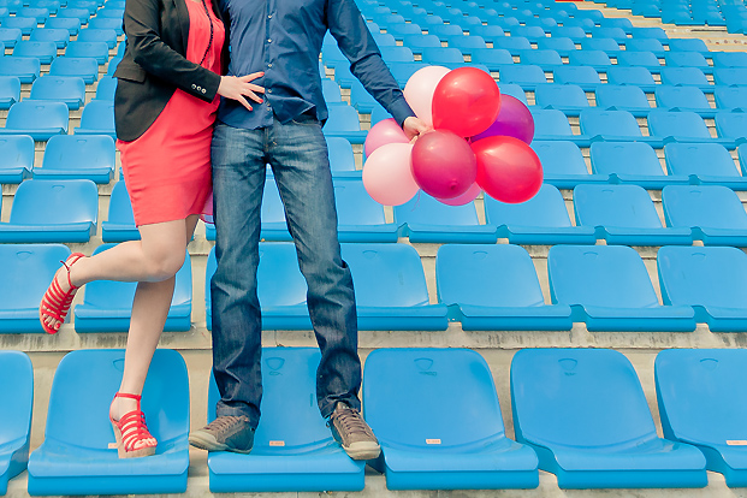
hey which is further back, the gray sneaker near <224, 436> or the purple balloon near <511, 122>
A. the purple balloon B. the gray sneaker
A
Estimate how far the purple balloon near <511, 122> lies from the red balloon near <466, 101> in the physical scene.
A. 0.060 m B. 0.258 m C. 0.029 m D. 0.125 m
B
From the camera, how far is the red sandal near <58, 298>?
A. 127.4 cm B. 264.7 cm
B
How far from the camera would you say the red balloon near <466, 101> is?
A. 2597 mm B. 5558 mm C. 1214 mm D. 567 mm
A
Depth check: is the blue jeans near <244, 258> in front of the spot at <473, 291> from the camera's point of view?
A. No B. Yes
B
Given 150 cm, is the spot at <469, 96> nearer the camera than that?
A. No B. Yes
A
